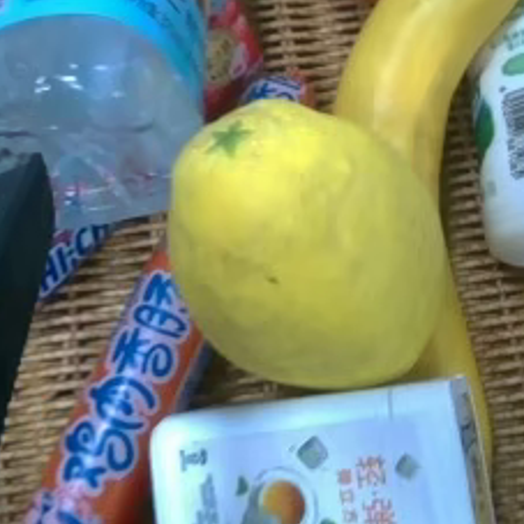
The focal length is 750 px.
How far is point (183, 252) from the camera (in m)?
0.168
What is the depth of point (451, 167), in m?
0.274
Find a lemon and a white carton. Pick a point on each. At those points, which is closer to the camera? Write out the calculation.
Lemon: pixel (305, 231), depth ~ 15.6 cm
White carton: pixel (322, 485), depth ~ 17.6 cm
Comparison: 15.6 < 17.6
Closer to the camera: lemon
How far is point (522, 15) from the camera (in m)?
0.240
